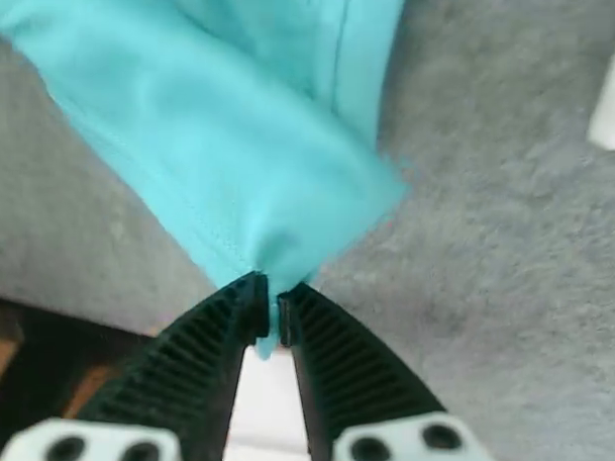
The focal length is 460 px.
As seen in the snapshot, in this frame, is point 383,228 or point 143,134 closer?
point 143,134

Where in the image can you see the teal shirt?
[253, 162]

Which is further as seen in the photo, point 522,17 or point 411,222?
point 411,222

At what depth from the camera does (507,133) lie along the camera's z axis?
164 mm

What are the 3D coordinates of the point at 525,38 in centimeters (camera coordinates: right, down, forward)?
(6.7, -5.9, 14.2)

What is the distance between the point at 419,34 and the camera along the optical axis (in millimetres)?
143

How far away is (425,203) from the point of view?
0.611ft

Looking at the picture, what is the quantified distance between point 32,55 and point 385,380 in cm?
14.2

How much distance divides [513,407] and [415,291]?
0.13 meters

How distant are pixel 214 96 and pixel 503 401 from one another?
0.821 ft

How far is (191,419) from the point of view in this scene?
82 mm

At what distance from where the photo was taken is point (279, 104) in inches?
5.42

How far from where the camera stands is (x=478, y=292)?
21.9 cm

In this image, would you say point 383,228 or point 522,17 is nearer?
point 522,17

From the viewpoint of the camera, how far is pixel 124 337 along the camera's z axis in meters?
0.27

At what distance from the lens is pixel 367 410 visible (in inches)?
3.38

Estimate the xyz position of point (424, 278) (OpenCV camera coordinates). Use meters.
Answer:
(0.054, 0.022, 0.215)

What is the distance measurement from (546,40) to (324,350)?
116 millimetres
